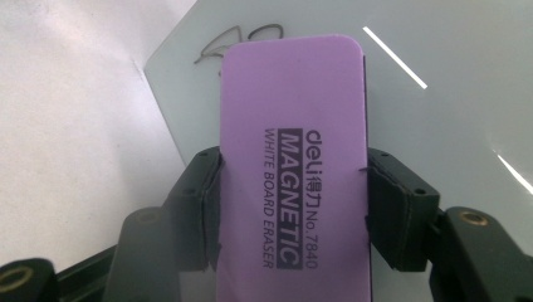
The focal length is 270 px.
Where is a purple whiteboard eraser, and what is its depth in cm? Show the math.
Position in the image: (294, 258)
Endpoints: (223, 168), (361, 168)
Span in pixels = 361 - 223 = 138 px
Physical span: about 4.2 cm
Depth = focal length * physical span / span in pixels = 270 * 4.2 / 138 = 8.2 cm
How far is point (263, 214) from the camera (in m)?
0.081
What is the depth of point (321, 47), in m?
0.085
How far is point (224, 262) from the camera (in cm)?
8.3
